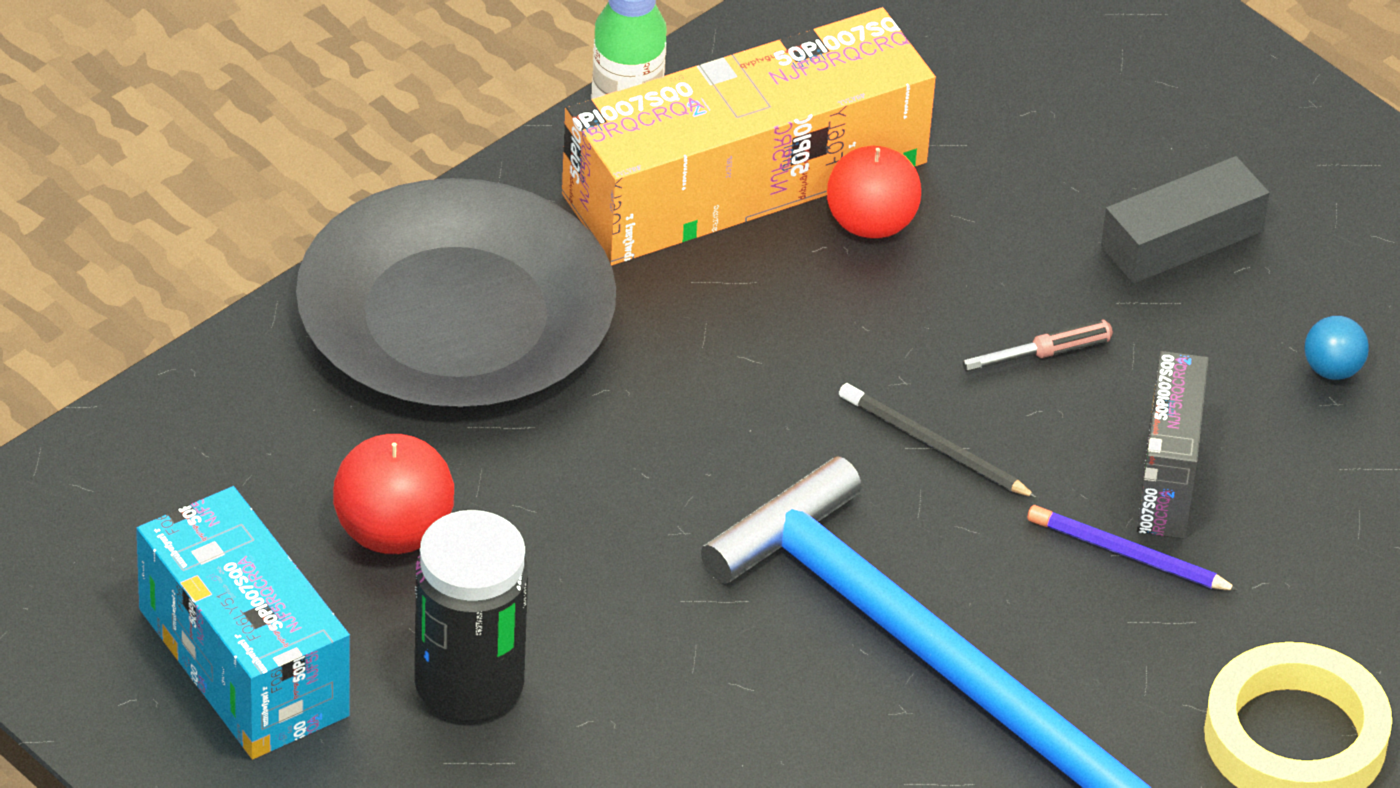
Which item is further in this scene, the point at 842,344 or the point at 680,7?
the point at 680,7

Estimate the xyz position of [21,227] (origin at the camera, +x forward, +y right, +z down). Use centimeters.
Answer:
(486.1, -56.4, -13.8)

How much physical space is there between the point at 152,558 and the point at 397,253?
1.145 feet

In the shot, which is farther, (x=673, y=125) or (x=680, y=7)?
(x=680, y=7)

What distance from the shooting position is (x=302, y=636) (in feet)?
11.099

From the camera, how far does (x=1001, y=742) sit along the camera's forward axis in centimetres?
344.9

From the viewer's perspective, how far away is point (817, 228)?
373.9 centimetres

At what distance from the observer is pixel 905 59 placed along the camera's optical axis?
3.737m

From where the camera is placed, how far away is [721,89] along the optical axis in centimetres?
371.0

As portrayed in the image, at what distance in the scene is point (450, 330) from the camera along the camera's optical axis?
3656 mm

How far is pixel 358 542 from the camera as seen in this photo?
11.534ft

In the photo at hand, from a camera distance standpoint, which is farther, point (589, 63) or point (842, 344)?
point (589, 63)

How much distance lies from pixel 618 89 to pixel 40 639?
556 mm

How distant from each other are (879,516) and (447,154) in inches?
56.66

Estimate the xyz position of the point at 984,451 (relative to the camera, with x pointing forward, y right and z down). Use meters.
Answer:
(3.610, 0.176, 0.036)

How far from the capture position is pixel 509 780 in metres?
3.412

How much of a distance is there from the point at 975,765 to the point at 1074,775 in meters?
0.060

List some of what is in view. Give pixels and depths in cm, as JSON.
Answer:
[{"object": "box", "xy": [243, 622], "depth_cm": 338.8}, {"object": "hammer", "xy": [903, 617], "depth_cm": 348.2}]
